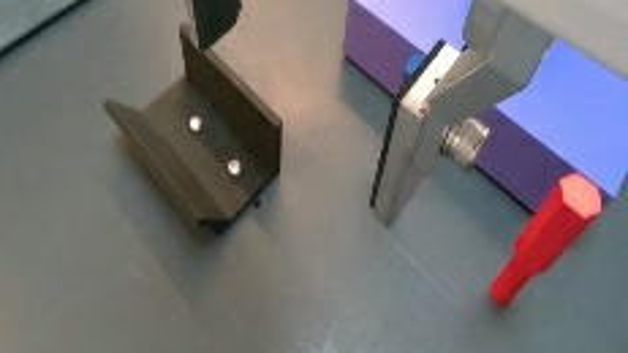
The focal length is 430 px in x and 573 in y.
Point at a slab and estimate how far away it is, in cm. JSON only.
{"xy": [400, 20], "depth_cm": 35.7}
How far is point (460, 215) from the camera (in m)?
0.338
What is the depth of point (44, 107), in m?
0.387
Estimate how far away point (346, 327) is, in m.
0.300
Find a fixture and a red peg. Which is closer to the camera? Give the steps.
Fixture: pixel (199, 145), depth ≈ 36.1 cm
Red peg: pixel (547, 243), depth ≈ 24.6 cm
Compare the depths: 24.6 < 36.1
Closer: red peg
